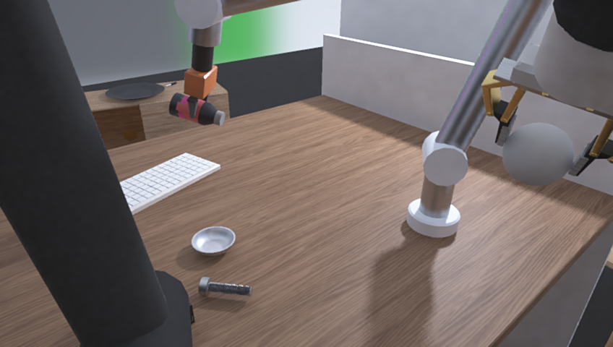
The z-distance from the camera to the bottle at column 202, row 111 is 84 centimetres.
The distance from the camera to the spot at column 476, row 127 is 74 centimetres.
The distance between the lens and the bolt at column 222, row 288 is 67 centimetres.
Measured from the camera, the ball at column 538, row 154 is 41 centimetres away.
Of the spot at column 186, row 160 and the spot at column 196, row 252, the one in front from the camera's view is the spot at column 196, row 252.
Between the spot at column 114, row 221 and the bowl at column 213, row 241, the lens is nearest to the spot at column 114, row 221.
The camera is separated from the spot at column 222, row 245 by 80 centimetres.
